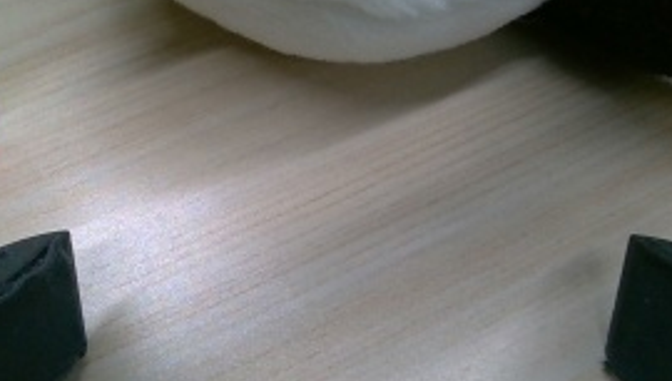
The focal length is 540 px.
Estimate the camera's range to pixel (202,51). Answer in a sentence.
The camera is 12.9 centimetres from pixel (202,51).
What distance is pixel (479,247) from the camera at? Tell me briefly.
Roughly 11.0 centimetres from the viewpoint.
how much further back is pixel (85,123) compared to pixel (665,272)
Answer in a sentence.
The gap is 3.9 centimetres.
